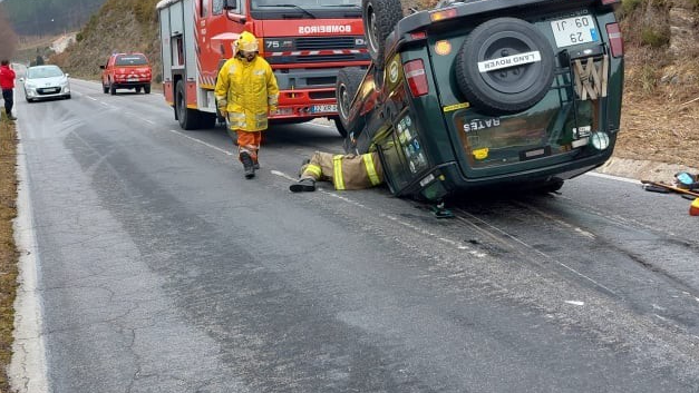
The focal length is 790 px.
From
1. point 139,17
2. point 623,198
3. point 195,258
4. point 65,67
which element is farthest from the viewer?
point 65,67

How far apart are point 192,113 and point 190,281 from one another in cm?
1083

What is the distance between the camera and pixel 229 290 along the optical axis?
205 inches

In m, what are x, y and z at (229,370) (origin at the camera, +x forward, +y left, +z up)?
(3.89, 0.60, -0.86)

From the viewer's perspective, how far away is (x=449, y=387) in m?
3.57

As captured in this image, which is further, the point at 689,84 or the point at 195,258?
the point at 689,84

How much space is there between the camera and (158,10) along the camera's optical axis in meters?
17.2

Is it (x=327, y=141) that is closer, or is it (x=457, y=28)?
(x=457, y=28)

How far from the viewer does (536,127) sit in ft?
20.8

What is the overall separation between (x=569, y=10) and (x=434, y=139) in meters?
1.48

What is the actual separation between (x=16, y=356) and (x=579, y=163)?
4.47m

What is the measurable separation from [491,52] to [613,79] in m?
1.06

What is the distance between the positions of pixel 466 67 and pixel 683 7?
8346 mm

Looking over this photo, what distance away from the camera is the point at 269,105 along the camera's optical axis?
974 centimetres

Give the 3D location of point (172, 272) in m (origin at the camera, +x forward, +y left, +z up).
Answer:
(5.68, 1.29, -0.55)

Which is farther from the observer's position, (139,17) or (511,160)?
(139,17)

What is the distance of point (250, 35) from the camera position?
930 cm

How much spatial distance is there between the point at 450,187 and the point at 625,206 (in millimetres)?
1721

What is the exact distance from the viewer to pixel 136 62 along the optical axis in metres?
33.3

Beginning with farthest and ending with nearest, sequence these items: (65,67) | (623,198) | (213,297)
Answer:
(65,67) → (623,198) → (213,297)

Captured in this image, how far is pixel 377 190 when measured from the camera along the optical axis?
8399mm

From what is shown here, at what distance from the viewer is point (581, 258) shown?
548 cm

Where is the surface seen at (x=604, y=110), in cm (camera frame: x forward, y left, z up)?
(642, -205, 69)
